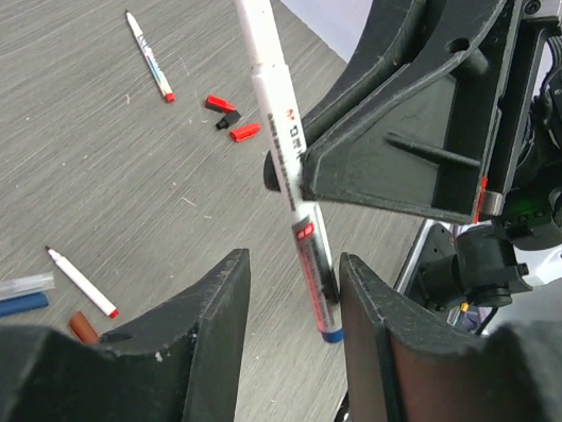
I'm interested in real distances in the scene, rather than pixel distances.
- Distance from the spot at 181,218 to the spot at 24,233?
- Approximately 14.2 centimetres
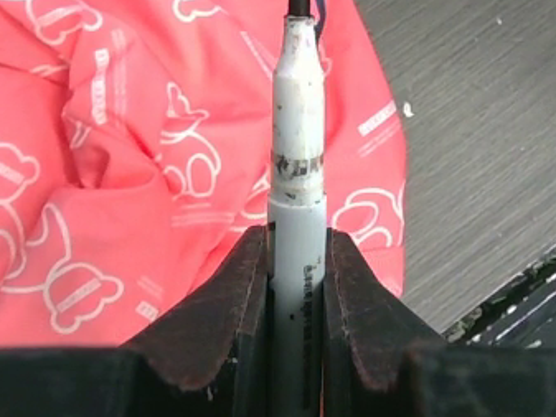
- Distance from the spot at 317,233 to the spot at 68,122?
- Approximately 21.0 centimetres
